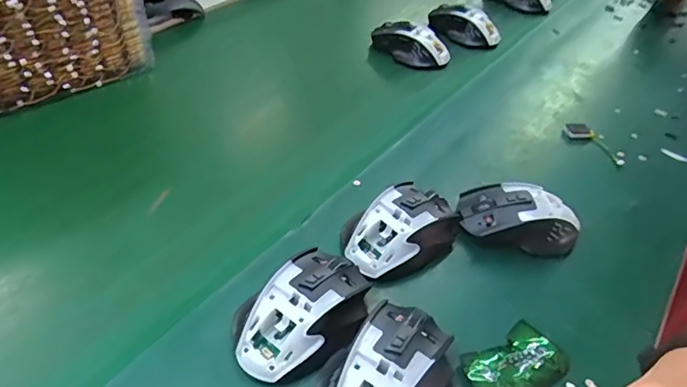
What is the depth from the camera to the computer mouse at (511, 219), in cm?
48.4
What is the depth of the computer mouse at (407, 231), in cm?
45.8
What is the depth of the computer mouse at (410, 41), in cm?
75.4
